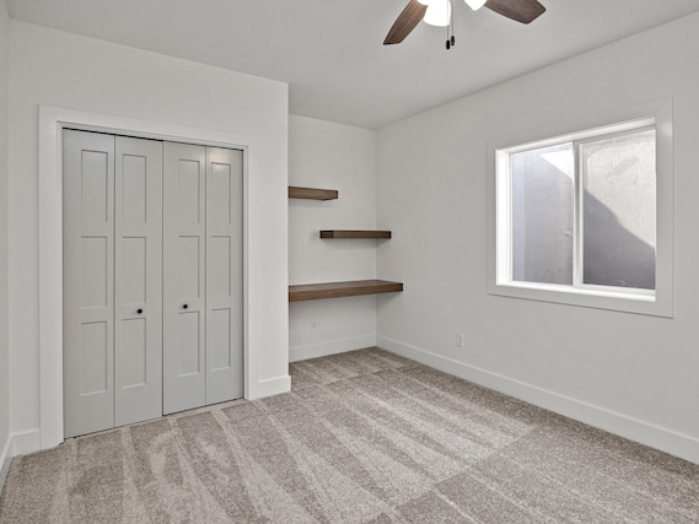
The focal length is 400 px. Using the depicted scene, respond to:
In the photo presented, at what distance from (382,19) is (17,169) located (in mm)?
2382

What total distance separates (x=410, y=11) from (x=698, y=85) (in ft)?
5.73

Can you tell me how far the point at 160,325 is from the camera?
3022mm

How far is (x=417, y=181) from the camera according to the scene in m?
4.25

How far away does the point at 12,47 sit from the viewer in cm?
249

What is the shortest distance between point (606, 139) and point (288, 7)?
230 cm

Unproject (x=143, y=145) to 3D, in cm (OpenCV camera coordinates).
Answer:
(-148, -84, 292)

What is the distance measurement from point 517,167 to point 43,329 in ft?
12.2

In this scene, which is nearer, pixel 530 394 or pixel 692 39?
pixel 692 39

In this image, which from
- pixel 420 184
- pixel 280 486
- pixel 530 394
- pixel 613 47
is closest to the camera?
pixel 280 486

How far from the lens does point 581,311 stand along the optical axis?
2.81 meters

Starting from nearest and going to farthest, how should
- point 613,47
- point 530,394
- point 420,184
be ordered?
point 613,47 < point 530,394 < point 420,184

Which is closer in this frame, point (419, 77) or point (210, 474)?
point (210, 474)

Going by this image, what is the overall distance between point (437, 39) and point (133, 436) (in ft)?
10.9

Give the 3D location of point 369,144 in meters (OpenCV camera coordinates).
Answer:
(0.24, -1.44, 4.82)

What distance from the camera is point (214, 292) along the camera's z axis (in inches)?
127

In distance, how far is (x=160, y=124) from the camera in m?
2.91

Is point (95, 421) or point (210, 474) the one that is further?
point (95, 421)

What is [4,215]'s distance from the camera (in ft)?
7.82

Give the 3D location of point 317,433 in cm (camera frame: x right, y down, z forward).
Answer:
(-21, 116, 269)

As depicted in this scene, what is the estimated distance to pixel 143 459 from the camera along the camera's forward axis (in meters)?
2.42

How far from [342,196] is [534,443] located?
3171mm

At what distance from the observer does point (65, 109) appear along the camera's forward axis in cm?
262
